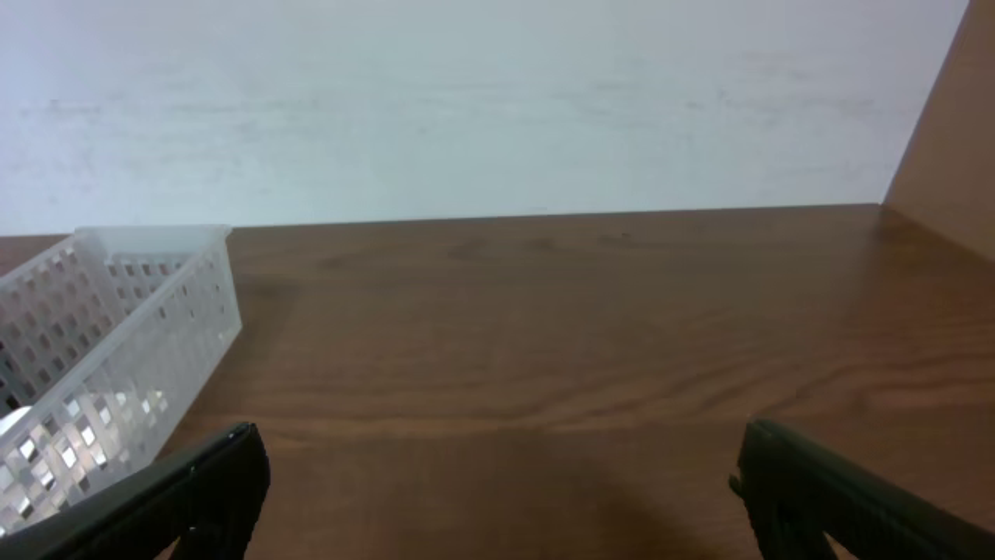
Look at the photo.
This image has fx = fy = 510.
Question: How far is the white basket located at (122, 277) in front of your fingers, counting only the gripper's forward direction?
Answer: I'd say 28.5 centimetres.

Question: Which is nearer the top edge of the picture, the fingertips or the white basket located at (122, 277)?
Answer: The white basket located at (122, 277) is closer to the top edge than the fingertips.

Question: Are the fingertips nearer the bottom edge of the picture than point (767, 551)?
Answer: No.

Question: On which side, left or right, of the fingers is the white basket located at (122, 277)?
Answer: Left, that's it.

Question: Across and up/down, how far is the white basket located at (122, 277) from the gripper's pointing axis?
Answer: Move the gripper 29.5 centimetres left and 9.3 centimetres down.

